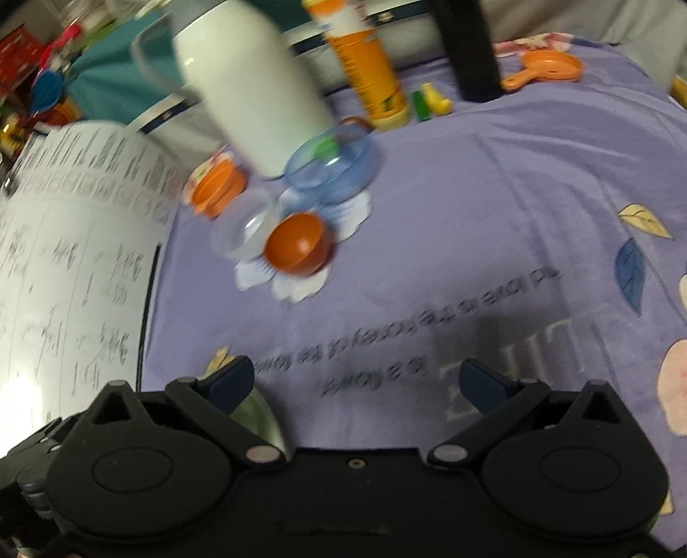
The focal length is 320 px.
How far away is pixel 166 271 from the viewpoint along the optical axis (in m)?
0.436

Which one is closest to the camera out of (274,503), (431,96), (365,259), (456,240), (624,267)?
(274,503)

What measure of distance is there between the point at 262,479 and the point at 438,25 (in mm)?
423

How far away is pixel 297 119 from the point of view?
374 millimetres

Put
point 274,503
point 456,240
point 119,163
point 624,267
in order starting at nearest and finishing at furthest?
1. point 274,503
2. point 624,267
3. point 456,240
4. point 119,163

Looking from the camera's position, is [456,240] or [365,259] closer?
[456,240]

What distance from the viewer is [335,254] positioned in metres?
0.312

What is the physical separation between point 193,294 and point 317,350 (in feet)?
0.732

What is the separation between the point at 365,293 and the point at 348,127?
0.206 meters

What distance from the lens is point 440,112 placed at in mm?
347

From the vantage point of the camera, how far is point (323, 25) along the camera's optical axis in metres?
0.261

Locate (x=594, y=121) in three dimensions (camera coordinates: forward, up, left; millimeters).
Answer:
(248, 183, -268)

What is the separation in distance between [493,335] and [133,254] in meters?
0.532

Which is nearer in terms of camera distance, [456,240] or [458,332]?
[458,332]

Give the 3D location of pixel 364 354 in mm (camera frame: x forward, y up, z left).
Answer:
(246, -55, -7)

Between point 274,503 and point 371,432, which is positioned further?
point 371,432

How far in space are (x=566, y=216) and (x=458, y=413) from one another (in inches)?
7.20

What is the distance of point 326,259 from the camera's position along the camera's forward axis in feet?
1.028

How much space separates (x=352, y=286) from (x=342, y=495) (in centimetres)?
24.1

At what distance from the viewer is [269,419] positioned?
0.742 ft

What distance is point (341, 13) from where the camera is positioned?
0.243 meters

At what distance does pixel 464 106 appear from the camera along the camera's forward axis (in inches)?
13.63

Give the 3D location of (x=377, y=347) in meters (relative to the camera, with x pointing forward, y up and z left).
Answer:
(0.244, -0.049, -0.017)
